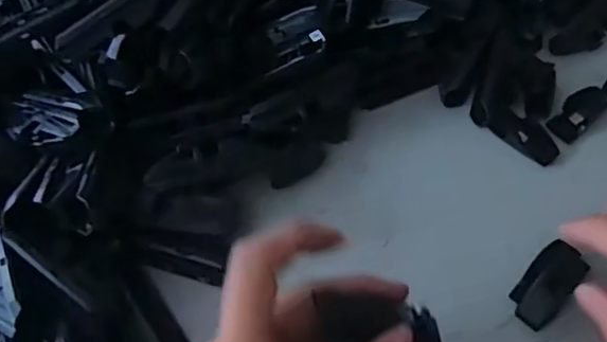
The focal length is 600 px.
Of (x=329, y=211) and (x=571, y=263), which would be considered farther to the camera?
(x=329, y=211)

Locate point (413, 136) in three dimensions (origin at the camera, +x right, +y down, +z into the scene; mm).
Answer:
(67, -21, 360)

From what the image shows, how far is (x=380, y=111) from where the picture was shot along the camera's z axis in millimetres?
373

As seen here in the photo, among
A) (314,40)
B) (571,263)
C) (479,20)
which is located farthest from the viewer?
(479,20)

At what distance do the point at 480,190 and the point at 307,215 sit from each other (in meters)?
0.098

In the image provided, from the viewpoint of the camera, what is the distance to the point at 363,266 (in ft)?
1.075

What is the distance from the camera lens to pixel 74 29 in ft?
1.133

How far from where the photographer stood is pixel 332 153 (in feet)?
1.192

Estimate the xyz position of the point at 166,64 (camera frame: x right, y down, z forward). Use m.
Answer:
(-0.076, -0.060, 0.349)

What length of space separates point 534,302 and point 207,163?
0.185 metres

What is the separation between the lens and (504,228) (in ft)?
1.059

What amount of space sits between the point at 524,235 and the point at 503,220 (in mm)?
14

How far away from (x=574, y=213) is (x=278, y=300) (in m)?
0.180

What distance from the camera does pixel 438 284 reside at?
12.68 inches

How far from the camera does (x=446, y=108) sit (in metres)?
0.362

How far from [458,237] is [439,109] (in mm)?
83

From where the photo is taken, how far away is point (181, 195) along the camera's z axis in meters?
0.334

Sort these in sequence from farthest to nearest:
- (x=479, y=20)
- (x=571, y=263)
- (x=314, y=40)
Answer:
(x=479, y=20) > (x=314, y=40) > (x=571, y=263)

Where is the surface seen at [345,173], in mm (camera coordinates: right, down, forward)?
(25, 1, 357)

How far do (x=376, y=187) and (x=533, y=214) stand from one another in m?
0.089

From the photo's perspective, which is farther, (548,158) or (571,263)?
(548,158)

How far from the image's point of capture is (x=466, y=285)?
0.318 meters
